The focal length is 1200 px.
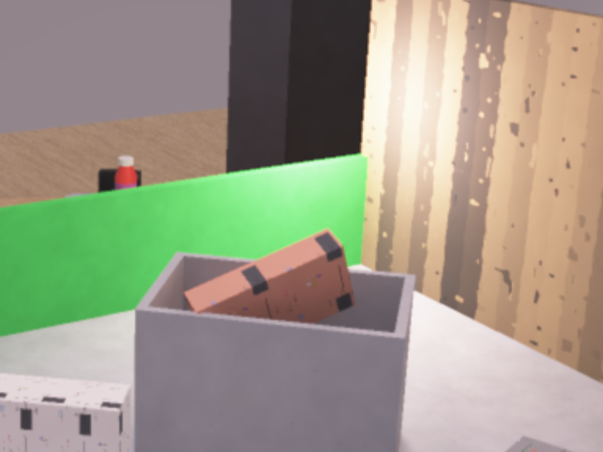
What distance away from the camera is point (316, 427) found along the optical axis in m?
1.349

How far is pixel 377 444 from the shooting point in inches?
52.93

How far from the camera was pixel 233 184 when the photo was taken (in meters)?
1.949

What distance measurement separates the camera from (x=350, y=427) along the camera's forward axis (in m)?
1.343

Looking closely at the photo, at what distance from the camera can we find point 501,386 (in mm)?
1714

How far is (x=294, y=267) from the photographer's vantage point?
4.464ft

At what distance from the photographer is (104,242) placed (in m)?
1.837

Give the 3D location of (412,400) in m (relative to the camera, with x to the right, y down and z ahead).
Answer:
(0.150, 0.239, 1.654)

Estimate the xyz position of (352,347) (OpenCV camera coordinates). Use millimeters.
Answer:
(55, 132, 1313)

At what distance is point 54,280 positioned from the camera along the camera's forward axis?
1804 millimetres

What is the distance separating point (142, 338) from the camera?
1.346 metres
